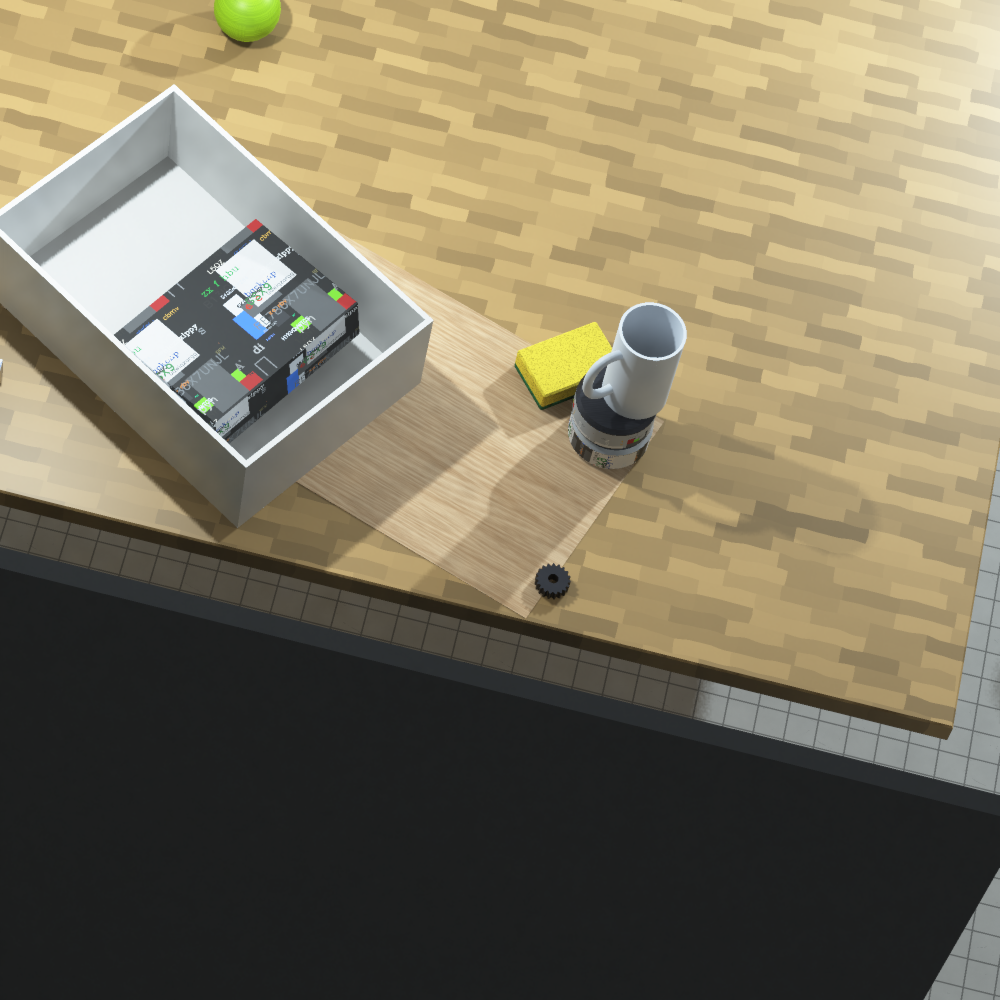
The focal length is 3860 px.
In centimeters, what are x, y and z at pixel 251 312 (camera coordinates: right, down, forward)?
(-25.0, -18.9, 388.2)

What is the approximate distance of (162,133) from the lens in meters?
4.019

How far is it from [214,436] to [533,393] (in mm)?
377

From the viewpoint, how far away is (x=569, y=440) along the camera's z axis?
3955 millimetres

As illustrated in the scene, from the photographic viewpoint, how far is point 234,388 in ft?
12.583

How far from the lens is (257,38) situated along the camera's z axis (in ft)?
13.566

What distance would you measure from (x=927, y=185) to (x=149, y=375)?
92.2 cm

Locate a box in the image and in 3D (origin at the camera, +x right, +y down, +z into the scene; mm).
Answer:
[242, 329], at (-258, -171, 3871)

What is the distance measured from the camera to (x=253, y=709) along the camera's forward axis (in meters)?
3.444

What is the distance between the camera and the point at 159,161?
4.062 meters

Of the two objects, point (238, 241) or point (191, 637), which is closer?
point (191, 637)

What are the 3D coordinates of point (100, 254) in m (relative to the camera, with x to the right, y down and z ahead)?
(-0.414, -0.254, 3.996)

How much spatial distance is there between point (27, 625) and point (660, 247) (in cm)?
98.7

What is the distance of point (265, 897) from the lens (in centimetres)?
377.6

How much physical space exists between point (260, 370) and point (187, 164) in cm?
31.2

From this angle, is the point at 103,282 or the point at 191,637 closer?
the point at 191,637

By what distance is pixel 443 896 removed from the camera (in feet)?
12.107

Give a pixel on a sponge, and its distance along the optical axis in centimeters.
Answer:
[560, 363], 397.1 centimeters

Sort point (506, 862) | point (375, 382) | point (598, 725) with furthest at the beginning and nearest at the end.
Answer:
point (375, 382) > point (506, 862) > point (598, 725)
